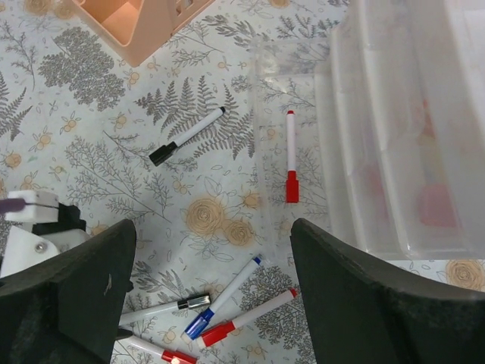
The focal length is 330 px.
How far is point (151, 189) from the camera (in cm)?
37.3
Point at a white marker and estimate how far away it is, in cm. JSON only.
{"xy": [165, 151], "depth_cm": 37.1}
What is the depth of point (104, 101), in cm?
40.0
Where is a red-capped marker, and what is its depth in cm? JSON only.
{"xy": [292, 182], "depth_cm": 35.0}
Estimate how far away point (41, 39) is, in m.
0.424
